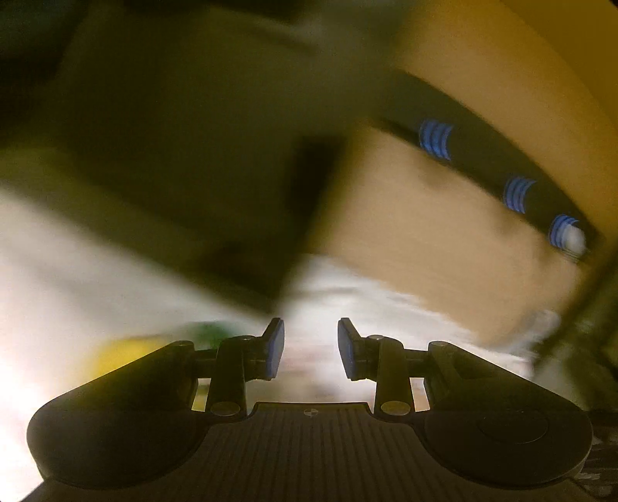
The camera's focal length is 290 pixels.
Q1. Depth to the spot at (382, 259), please.
A1. 42.4 centimeters.

Q2. Looking at this photo, what's the depth of the spot at (203, 307)?
A2. 32.3 centimeters.

Q3. For this image, determine the depth of the spot at (204, 59).
A3. 21.7 centimeters.

Q4. Which of these is closer to the viewer: the spot at (131, 156) or the spot at (288, 345)?
A4. The spot at (131, 156).

Q5. Compute the depth of the spot at (174, 72) in camera coordinates.
A5. 21.3 centimeters.

